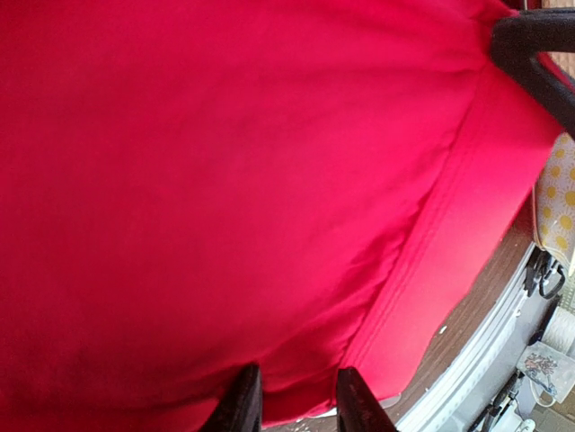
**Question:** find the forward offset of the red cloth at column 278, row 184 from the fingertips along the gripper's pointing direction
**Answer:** 0.3 inches

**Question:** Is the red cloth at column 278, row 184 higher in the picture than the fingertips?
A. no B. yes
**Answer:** B.

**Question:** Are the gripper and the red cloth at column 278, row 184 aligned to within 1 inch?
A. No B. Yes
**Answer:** A.

